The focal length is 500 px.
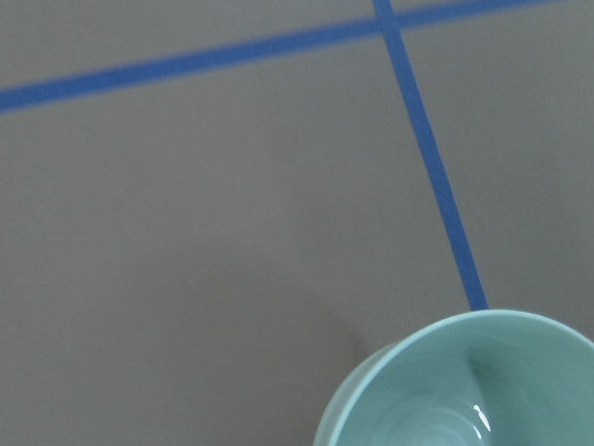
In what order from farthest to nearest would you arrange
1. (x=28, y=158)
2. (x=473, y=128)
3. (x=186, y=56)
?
(x=473, y=128) → (x=186, y=56) → (x=28, y=158)

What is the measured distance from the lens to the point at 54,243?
0.707 feet

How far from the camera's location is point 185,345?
221mm

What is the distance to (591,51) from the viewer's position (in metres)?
0.304

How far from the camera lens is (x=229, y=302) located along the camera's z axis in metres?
0.228

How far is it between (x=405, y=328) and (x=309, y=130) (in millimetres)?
110

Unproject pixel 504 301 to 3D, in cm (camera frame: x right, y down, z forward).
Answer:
(10.9, 4.2, 26.6)

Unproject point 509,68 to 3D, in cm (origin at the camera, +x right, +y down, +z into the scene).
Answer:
(12.0, -8.8, 28.9)

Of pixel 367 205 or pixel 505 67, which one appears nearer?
pixel 367 205

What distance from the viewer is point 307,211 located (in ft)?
0.802

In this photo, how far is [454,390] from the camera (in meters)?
0.220

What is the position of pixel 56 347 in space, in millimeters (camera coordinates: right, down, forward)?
(-103, 53, 209)

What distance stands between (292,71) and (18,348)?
0.180 m

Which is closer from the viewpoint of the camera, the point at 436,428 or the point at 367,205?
the point at 436,428

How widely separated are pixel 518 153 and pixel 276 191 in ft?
0.461

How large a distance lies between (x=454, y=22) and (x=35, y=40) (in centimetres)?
21.9

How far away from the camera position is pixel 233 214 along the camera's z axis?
0.772 ft

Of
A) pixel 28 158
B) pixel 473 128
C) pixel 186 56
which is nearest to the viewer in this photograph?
pixel 28 158

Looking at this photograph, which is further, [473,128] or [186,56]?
[473,128]

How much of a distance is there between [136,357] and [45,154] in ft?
0.325

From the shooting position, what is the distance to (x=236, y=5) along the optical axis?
9.97 inches

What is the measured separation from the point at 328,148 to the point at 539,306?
142mm

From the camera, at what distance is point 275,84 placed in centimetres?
25.1
